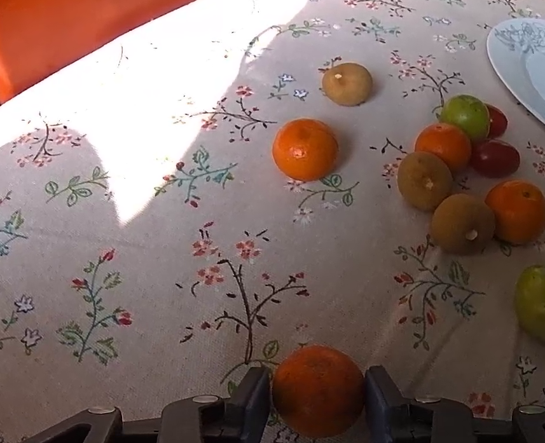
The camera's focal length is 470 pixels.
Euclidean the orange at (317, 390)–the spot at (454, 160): 14.4 cm
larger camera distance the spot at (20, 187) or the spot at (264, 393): the spot at (20, 187)
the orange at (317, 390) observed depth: 13.4 cm
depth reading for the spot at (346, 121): 26.7 cm
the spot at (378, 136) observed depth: 26.0 cm
